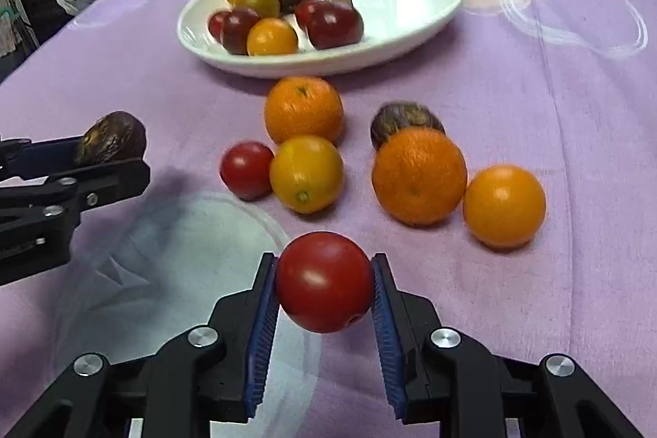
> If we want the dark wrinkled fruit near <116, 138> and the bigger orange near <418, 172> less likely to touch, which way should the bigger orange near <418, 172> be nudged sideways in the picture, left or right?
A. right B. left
A
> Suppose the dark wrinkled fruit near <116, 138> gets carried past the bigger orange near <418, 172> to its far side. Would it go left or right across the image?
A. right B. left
A
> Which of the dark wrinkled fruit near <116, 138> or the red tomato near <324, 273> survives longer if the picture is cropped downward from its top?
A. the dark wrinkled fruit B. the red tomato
B
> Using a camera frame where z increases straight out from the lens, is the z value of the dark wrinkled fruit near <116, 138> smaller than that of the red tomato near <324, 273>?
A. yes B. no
B
